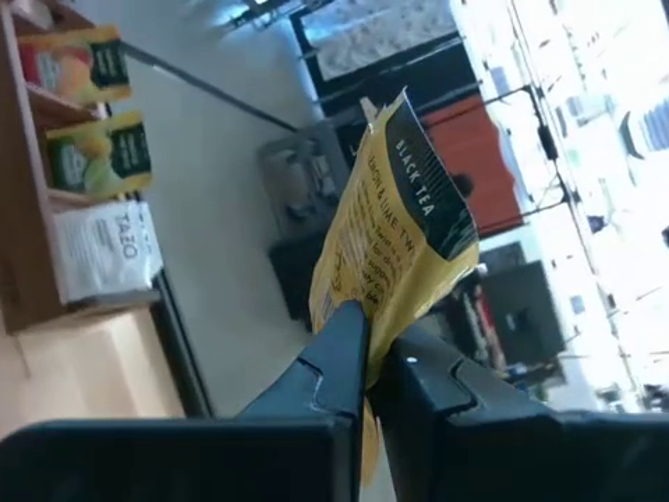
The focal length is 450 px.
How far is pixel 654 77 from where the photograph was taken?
9.453 ft

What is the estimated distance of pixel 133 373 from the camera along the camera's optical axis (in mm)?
372

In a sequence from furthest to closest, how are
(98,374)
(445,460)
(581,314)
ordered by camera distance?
(581,314) → (98,374) → (445,460)

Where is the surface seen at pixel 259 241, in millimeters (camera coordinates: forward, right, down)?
(2816, -462, -56)

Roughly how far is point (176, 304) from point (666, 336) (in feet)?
12.75

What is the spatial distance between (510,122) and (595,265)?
128.6cm

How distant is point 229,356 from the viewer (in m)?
2.12

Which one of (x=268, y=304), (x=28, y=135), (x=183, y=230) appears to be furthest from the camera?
(x=268, y=304)

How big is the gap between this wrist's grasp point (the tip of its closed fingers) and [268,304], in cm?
262.2

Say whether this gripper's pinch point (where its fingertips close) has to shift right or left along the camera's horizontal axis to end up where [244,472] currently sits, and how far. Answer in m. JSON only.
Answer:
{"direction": "left", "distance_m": 0.017}

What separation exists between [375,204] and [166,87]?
2.53 meters

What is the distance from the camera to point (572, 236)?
3.50 meters

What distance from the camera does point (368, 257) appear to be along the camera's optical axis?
0.10 metres

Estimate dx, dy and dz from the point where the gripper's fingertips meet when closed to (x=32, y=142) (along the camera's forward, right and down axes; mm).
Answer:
(182, -206, -88)

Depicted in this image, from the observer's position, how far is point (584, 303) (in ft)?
11.50

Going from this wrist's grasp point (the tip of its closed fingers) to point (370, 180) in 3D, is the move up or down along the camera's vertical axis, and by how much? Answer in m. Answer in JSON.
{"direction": "up", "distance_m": 0.034}

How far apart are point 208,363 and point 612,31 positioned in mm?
3263

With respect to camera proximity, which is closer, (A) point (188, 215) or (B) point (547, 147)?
(A) point (188, 215)

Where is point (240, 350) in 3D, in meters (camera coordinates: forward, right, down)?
(2.222, -0.461, 0.488)

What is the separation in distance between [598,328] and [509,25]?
97.85 inches

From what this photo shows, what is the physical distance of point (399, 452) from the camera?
0.273ft

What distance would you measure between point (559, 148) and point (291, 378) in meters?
3.85

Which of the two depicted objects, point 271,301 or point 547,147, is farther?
point 547,147

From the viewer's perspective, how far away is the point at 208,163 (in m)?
2.50

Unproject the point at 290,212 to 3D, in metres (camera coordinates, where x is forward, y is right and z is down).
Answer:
(3.312, -0.320, -0.280)

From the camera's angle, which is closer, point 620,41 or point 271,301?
point 271,301

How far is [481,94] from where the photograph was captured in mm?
3702
